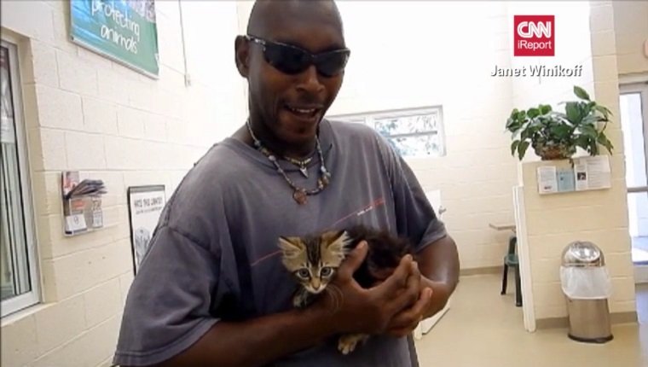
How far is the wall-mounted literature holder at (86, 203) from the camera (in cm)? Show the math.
Endpoints: (77, 171), (77, 234)
True span ~ 32.0 cm
Span in pixels = 234 - 171 = 63 px
Focal length ~ 500 px
Depth = focal length * true span / span in pixels = 500 * 32.0 / 63 = 254.0 cm
